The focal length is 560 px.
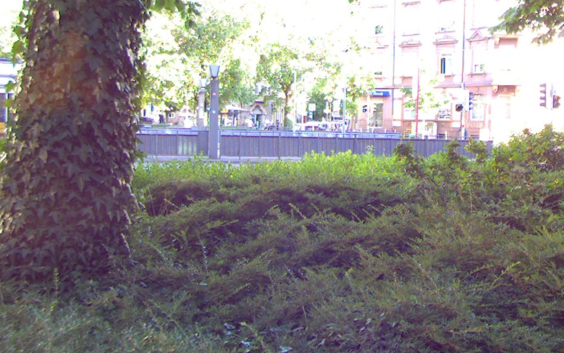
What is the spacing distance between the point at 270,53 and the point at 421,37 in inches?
663

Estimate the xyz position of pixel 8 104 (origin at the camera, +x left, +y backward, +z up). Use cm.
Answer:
(166, -344, 42)

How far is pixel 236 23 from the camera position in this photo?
35391 mm

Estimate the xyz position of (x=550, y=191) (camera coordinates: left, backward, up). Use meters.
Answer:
(-3.25, -6.63, -0.18)

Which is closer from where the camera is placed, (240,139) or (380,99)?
(240,139)

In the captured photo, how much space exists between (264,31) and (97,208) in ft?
112

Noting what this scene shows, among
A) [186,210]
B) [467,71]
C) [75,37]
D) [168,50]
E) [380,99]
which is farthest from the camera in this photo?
[380,99]

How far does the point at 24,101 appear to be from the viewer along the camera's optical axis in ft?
11.0

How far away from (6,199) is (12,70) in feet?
2.55

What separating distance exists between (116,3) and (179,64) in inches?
1304

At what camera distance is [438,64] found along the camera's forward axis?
51.9 m

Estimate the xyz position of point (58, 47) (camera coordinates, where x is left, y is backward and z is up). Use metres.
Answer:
(1.32, -3.33, 0.73)

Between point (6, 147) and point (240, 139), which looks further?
point (240, 139)

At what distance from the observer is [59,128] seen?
3.38 m

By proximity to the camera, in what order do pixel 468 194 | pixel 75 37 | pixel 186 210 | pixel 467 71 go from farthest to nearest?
pixel 467 71, pixel 468 194, pixel 186 210, pixel 75 37

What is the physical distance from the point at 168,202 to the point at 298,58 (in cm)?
3028

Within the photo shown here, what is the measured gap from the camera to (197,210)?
490cm

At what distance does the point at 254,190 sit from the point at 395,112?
153 ft

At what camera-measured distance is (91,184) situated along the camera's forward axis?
3506 mm

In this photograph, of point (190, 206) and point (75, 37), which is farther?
point (190, 206)

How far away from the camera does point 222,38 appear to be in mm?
38536

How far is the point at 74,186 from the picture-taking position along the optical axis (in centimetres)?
343

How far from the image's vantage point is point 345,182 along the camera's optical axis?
5699 millimetres
